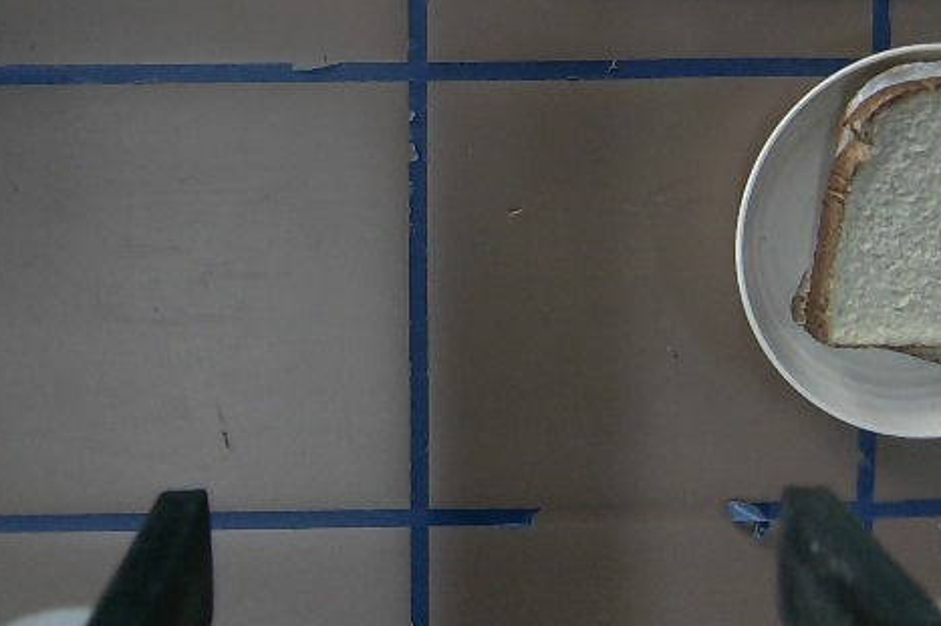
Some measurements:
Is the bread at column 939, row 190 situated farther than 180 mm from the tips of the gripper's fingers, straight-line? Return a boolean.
True

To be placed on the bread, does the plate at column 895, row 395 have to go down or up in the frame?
Up.

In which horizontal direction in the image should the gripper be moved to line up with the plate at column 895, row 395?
Right.

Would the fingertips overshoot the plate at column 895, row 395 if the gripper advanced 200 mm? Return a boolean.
False

